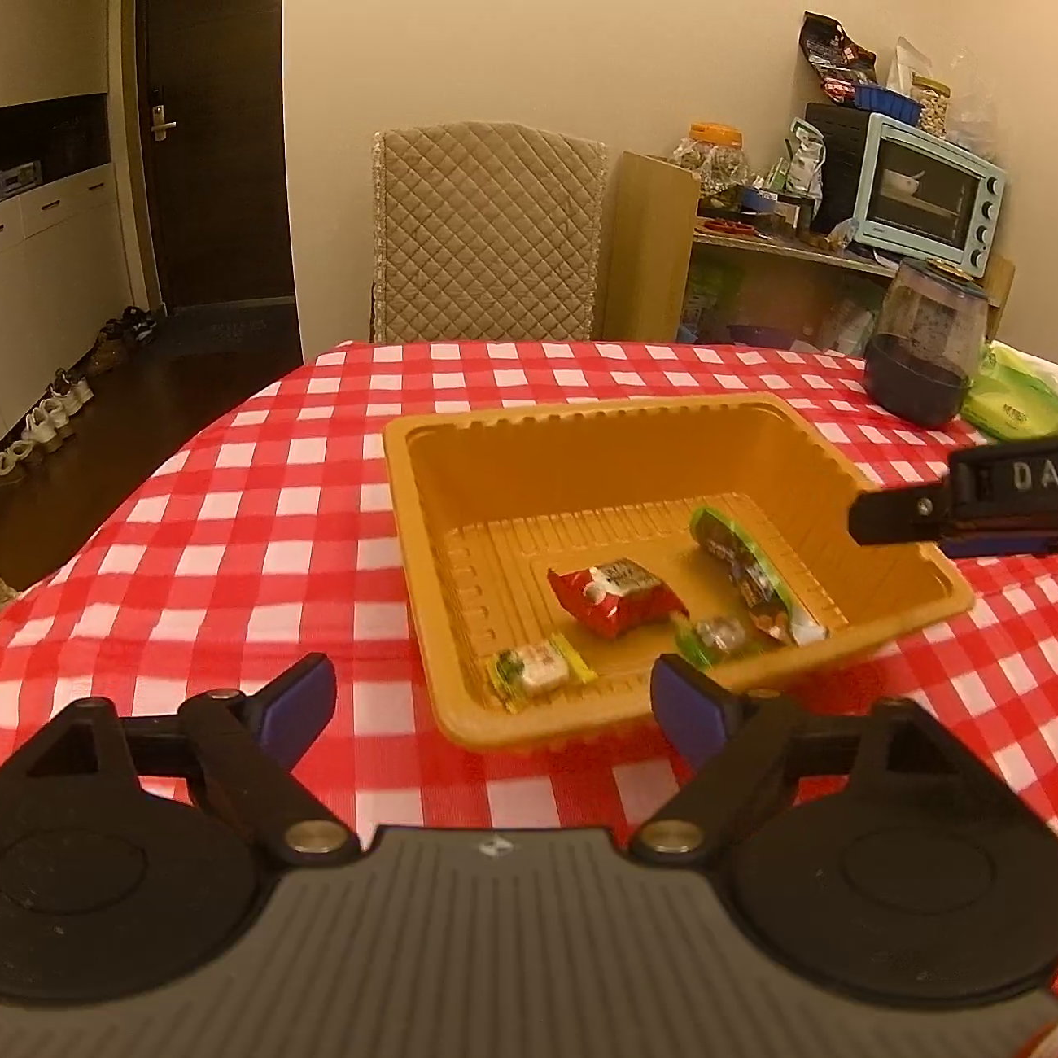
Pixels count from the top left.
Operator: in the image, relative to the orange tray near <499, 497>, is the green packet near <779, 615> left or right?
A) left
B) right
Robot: B)
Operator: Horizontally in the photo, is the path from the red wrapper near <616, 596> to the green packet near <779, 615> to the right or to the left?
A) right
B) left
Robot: A)
